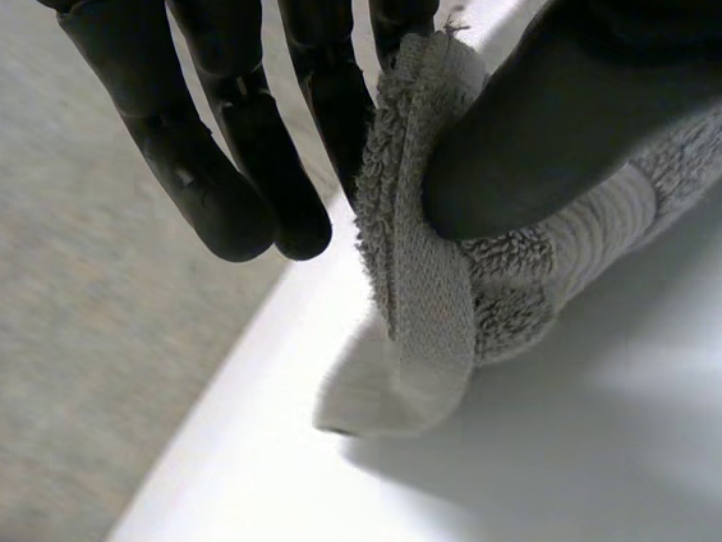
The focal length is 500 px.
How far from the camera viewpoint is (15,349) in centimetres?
55.2

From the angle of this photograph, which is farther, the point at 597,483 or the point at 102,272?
the point at 102,272

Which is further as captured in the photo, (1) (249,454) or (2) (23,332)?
(2) (23,332)

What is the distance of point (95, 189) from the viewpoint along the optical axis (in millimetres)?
582

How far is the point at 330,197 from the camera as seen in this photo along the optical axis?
2.321 ft

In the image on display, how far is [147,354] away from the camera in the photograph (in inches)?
23.96

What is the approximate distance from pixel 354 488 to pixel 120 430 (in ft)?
1.399

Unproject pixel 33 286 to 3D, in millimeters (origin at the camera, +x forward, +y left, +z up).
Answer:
(558, 357, -17)

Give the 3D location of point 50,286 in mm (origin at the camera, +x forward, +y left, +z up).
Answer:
(565, 343, -18)

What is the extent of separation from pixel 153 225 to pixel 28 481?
30.9 centimetres

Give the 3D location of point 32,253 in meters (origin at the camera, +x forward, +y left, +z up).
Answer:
(0.557, 0.358, 0.019)

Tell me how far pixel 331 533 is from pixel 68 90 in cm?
55.1

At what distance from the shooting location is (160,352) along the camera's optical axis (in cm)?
61.5

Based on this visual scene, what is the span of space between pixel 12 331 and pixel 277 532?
41.1cm

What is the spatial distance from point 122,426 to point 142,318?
127 millimetres

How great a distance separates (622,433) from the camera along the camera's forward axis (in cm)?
17.6

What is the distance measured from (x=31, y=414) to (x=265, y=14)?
0.560m

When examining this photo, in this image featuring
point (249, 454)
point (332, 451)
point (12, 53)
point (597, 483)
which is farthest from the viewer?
point (12, 53)

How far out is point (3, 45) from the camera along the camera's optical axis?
0.541 meters

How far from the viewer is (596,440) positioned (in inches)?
7.26

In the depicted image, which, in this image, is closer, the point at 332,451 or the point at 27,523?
the point at 332,451

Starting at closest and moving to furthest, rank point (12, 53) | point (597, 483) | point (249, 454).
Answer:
point (597, 483)
point (249, 454)
point (12, 53)

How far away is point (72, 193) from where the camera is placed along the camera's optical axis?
572 millimetres
